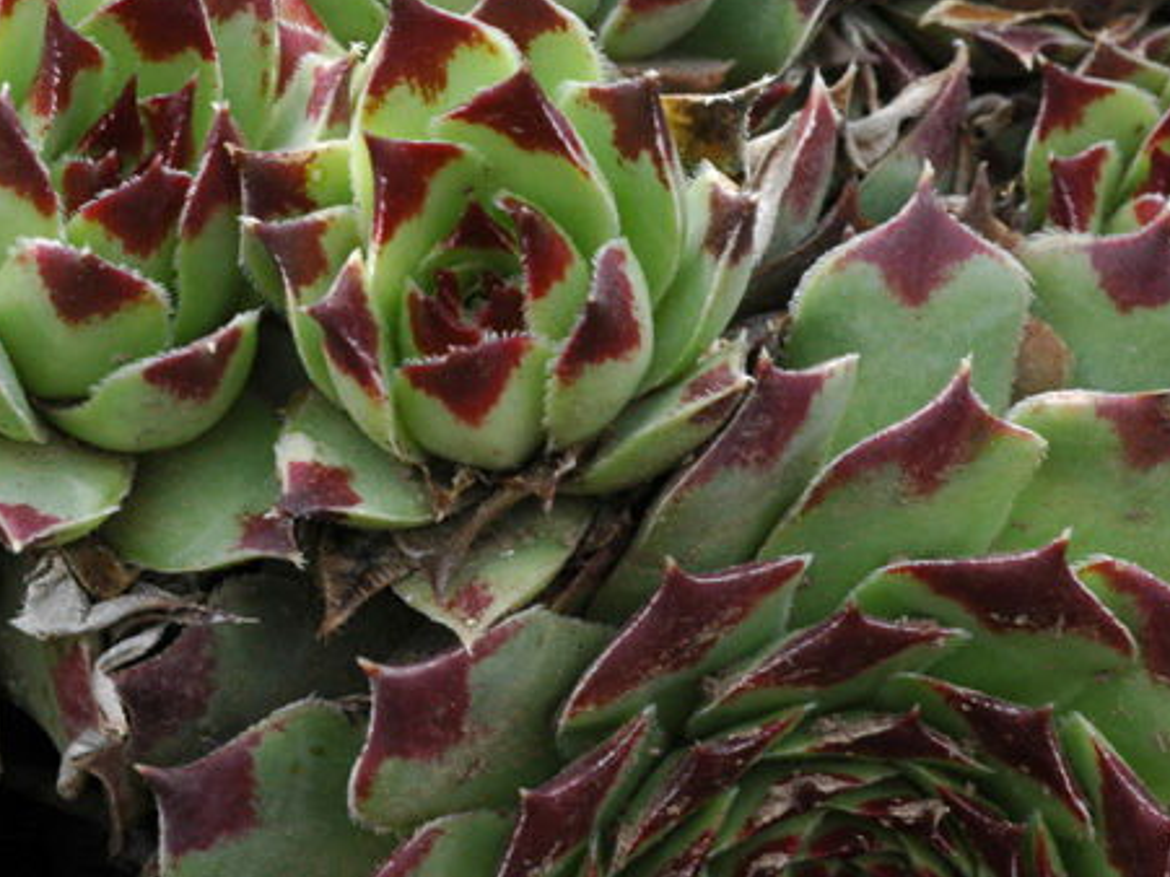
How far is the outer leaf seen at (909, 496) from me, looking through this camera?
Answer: I'd say 23.0 cm.
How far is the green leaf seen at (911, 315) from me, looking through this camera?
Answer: I'd say 24.0 cm.
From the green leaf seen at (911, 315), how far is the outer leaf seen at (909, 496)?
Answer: That's roughly 1.5 cm.
